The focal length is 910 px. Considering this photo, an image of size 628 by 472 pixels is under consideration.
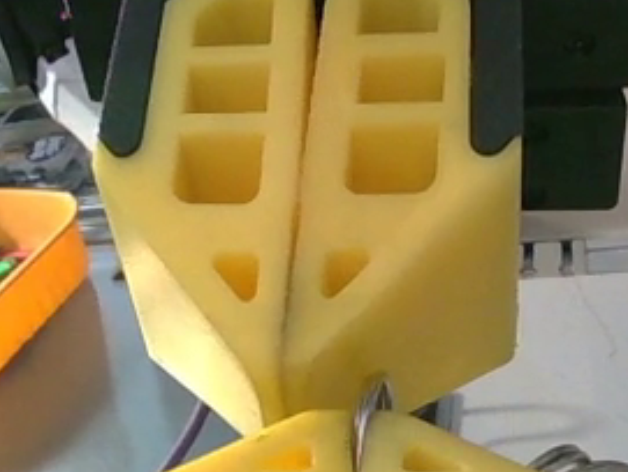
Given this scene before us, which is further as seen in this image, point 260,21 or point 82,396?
point 82,396

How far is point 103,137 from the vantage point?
112 millimetres

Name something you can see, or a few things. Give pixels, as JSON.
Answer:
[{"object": "keyring", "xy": [369, 403]}]

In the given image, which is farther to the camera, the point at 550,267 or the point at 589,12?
the point at 550,267

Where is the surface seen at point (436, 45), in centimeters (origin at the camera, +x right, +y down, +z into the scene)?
(1.5, -2.4, 11.2)

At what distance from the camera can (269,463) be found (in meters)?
0.083

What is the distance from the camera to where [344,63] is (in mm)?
112

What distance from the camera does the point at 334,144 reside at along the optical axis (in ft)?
0.351

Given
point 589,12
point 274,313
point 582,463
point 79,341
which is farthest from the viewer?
point 79,341

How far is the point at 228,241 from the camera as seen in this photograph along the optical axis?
0.337 feet

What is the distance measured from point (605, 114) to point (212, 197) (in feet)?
0.253

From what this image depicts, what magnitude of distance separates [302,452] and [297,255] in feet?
0.078

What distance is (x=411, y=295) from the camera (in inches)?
3.91

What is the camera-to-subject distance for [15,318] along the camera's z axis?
0.724 m

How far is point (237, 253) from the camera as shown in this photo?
0.102 m

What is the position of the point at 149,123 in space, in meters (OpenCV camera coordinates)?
(-0.020, -0.014, 0.112)

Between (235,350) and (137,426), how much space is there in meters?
0.570
